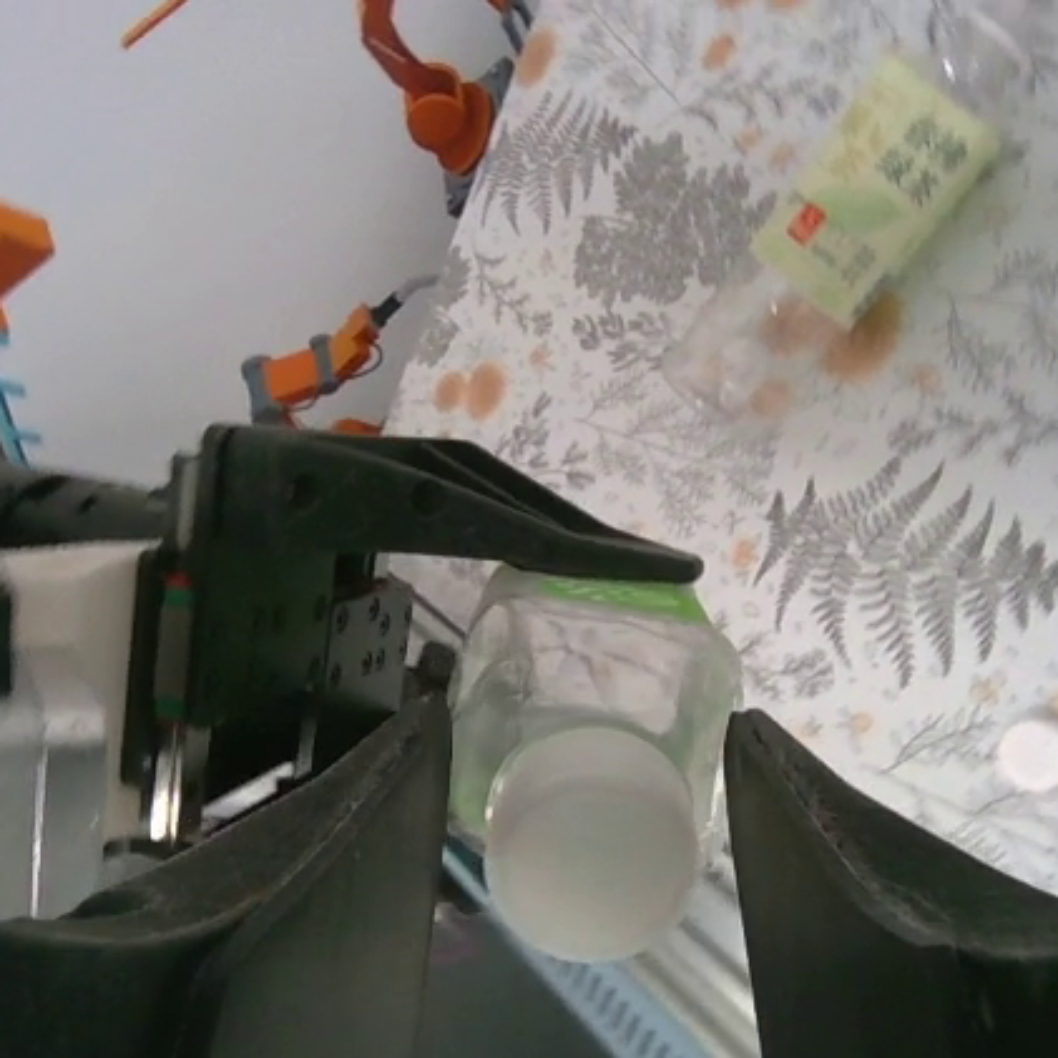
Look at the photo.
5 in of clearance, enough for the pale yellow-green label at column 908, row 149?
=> Yep.
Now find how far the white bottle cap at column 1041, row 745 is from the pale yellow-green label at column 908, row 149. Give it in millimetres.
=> Estimated: 255 mm.
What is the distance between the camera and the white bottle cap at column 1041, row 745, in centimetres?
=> The camera is 38.6 cm from the white bottle cap at column 1041, row 745.
